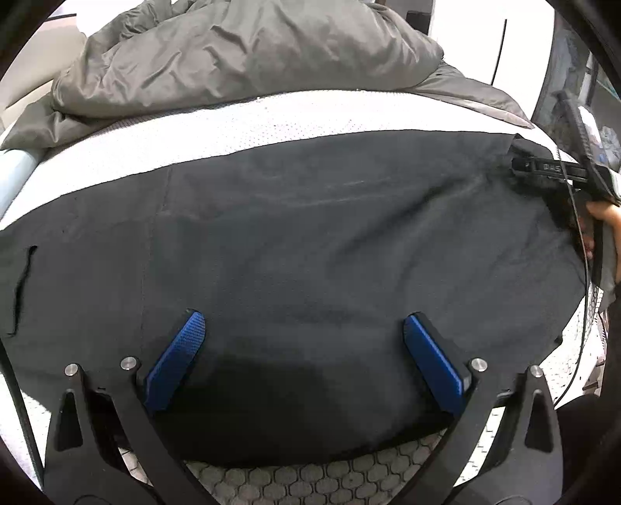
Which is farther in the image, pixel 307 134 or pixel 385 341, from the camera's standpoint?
pixel 307 134

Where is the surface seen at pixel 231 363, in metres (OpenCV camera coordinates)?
(-0.036, 0.057, 0.102)

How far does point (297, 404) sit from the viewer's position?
0.292 feet

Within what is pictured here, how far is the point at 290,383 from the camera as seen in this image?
0.317 feet

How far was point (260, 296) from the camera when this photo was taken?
124mm

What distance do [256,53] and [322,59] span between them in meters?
0.127

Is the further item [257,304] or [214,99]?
[214,99]

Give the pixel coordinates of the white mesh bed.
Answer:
(272,113)

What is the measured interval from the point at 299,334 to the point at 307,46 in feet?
1.556

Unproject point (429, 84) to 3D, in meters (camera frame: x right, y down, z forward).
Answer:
(0.328, -0.430, 0.457)

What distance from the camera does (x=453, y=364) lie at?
63 mm

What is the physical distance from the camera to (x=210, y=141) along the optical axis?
0.944 ft

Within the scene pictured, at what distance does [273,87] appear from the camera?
0.383 meters

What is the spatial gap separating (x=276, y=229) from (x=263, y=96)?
1.264 ft

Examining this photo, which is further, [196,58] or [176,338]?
[196,58]

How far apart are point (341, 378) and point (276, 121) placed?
13.66 inches

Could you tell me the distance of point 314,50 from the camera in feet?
1.106

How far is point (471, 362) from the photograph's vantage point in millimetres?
61
